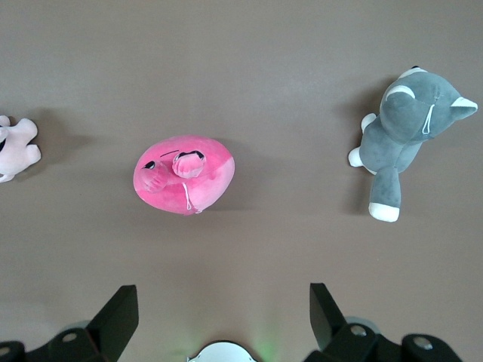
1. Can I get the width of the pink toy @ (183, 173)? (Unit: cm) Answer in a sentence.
The width across the pink toy @ (183, 173) works out to 16.6cm.
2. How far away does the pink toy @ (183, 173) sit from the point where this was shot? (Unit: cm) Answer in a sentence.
The distance between the lens and the pink toy @ (183, 173) is 44.2cm.
